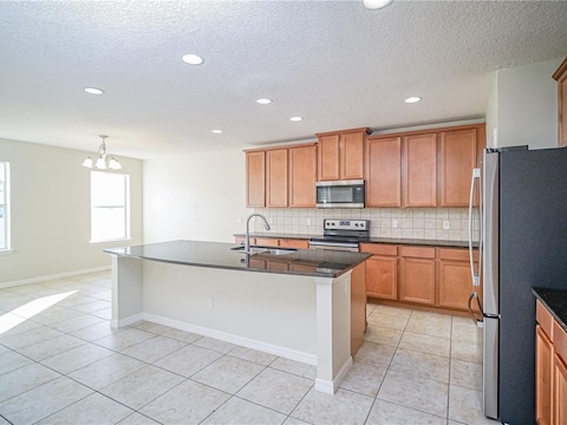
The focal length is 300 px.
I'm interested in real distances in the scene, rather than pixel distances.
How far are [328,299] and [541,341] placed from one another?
1.22 metres

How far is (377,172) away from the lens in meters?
4.36

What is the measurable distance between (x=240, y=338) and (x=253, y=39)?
102 inches

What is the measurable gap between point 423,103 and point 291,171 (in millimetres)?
2307

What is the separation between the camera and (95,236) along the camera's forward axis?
253 inches

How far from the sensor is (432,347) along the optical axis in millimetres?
2954

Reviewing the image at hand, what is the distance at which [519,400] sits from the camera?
186 cm

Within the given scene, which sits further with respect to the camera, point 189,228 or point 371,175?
point 189,228

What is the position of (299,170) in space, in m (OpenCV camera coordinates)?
(0.26, -0.69, 5.02)

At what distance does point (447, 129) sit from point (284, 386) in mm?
3565

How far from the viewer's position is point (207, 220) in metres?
6.45

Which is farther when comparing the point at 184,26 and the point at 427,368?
the point at 427,368

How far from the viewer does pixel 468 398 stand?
217 centimetres

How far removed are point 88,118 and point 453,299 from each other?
16.8ft

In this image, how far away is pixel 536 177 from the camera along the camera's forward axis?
5.95 ft

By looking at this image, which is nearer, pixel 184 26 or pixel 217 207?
pixel 184 26

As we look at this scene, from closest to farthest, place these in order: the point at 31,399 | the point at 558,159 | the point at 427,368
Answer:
the point at 558,159
the point at 31,399
the point at 427,368

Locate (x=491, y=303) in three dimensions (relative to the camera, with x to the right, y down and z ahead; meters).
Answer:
(1.32, 0.58, 1.93)

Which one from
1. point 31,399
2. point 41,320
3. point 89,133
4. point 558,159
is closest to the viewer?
point 558,159

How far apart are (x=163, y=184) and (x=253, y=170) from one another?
8.95ft

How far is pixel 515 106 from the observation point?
2535 millimetres

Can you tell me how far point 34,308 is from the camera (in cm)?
408

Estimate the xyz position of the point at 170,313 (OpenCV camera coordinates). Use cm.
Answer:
(-129, 115, 347)
